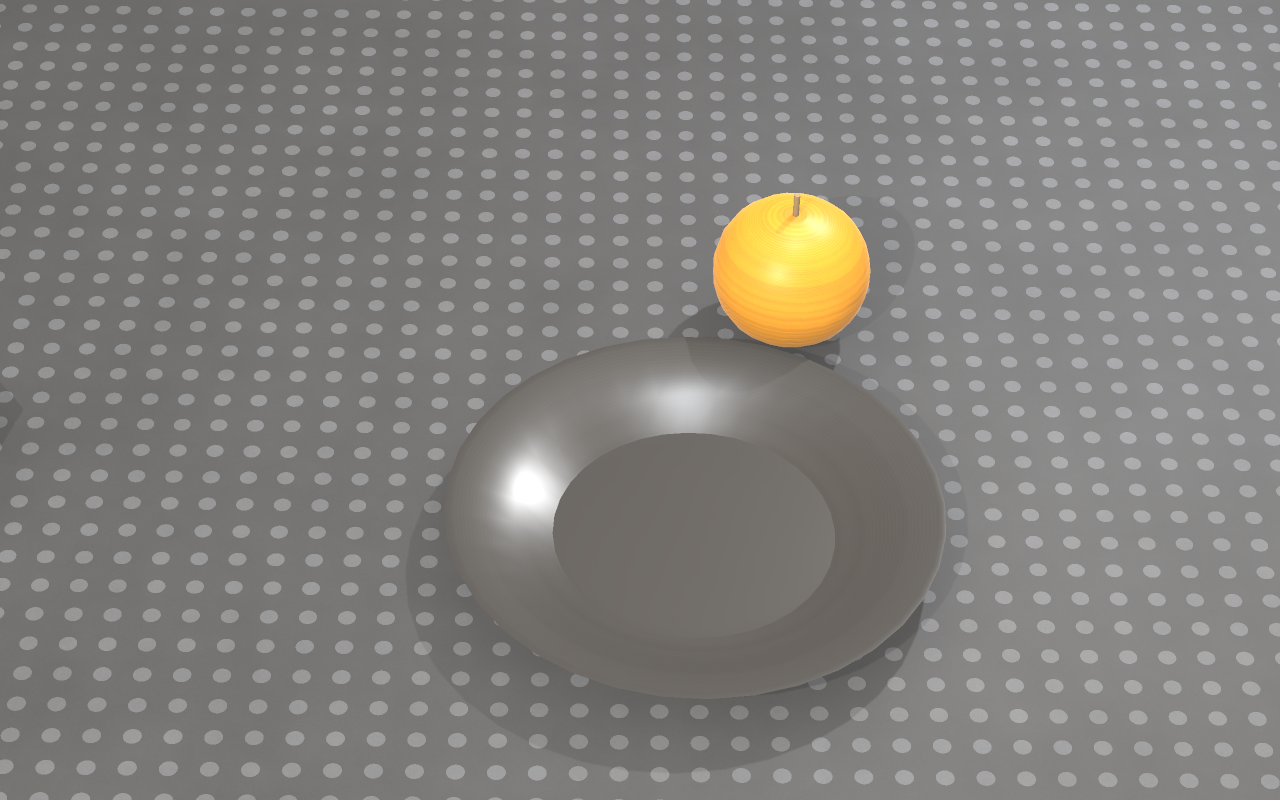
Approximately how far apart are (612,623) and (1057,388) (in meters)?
0.222

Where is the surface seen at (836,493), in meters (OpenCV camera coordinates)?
(0.075, 0.036, 1.096)

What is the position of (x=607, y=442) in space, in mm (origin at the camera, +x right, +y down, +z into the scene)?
(-13, 16, 1114)

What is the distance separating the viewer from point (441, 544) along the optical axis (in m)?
1.081

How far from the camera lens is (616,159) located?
49.13 inches

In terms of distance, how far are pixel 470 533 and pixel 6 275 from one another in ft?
0.828

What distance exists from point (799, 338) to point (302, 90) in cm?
27.8

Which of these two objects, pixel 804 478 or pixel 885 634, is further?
pixel 804 478

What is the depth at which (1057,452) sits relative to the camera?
1.124 meters

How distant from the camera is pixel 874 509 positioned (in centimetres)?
108.5

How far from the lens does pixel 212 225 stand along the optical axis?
47.66 inches

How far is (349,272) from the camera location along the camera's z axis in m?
1.191

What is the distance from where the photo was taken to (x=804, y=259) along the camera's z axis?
112.3 centimetres

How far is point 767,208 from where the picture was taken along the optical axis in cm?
113.9

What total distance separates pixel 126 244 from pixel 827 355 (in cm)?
29.5

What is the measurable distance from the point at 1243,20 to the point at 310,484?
0.509 m

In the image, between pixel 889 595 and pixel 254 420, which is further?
pixel 254 420

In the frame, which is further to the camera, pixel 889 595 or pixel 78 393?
pixel 78 393

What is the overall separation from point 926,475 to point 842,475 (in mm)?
33

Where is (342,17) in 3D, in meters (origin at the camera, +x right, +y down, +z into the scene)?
(-0.136, -0.175, 1.318)

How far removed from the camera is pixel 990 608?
106.4cm
